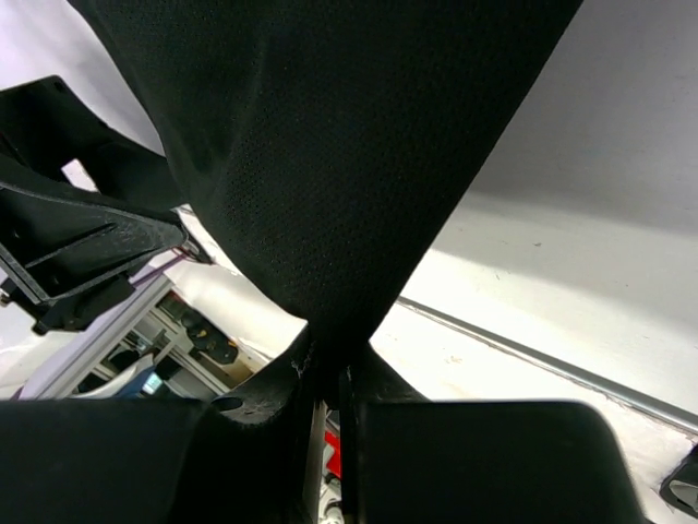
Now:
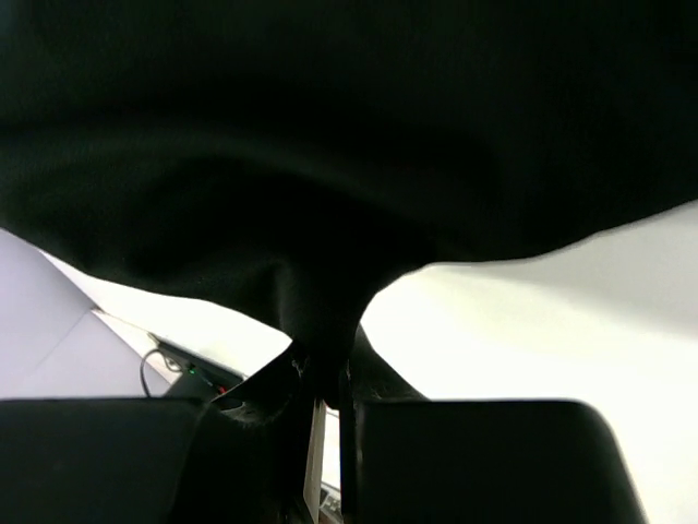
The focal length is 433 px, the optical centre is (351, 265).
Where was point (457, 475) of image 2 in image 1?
on the gripper
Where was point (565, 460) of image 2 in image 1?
on the gripper
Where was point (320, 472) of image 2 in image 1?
moved
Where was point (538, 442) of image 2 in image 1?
on the gripper
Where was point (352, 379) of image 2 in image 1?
on the gripper
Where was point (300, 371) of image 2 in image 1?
on the gripper
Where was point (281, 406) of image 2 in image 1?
on the gripper
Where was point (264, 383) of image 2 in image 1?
on the gripper
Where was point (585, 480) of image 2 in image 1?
on the gripper
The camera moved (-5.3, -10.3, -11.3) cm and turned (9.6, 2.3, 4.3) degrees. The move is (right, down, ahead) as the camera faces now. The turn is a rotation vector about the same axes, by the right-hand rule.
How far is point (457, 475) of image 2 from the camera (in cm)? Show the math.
In image 1: it moves with the camera, so can't triangulate
Depth ≈ 3.0 cm
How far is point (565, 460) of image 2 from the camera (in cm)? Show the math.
In image 1: it moves with the camera, so can't triangulate
Depth ≈ 3.1 cm
